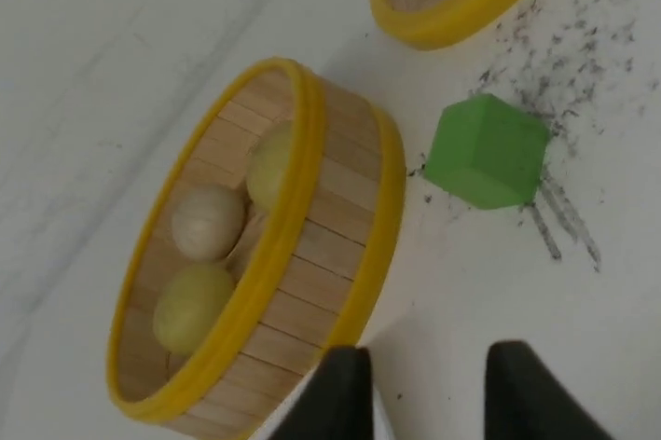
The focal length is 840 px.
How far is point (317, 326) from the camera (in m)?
0.409
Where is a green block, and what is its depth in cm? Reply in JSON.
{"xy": [489, 138], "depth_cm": 34.0}
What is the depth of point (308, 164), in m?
0.411
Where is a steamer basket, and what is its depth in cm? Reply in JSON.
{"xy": [311, 254], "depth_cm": 40.3}
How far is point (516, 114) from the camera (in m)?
0.349
